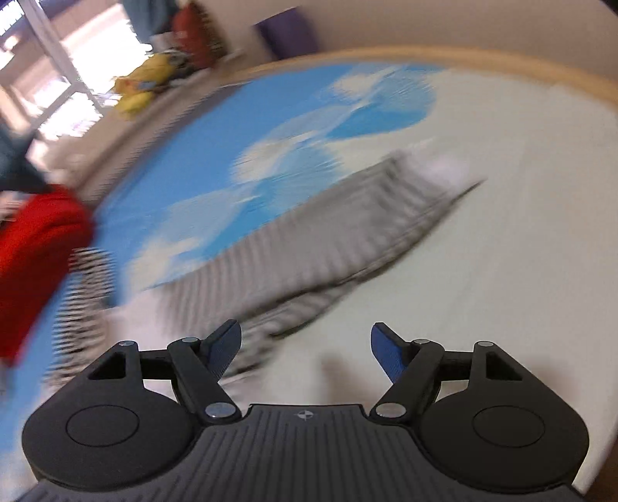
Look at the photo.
Input: Estimate the camera's range to the point at (x=292, y=84).
Output: 68.2 cm.
Input: What's the distance to the point at (x=299, y=161) from the camera position?
Output: 43.5 cm.
Input: how much behind the point at (x=442, y=285) is the point at (x=244, y=128)
Output: 38.4 cm.
